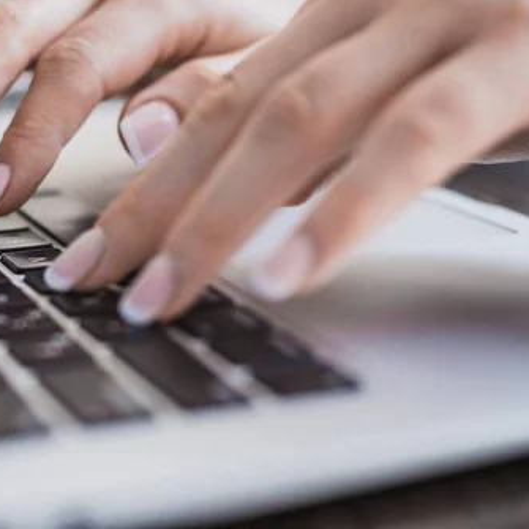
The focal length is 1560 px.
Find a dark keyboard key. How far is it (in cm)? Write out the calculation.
Pixel: (176, 373)
Edge pixels: (119, 341), (239, 401)
Size in pixels = √((239 - 119)² + (401 - 341)²) = 134 px
Physical size ≈ 3.2 cm
Depth = focal length × physical size / size in pixels = 1560 × 3.2 / 134 = 37.3 cm
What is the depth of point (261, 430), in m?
0.35
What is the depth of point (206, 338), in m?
0.40
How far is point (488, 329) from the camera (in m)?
0.41
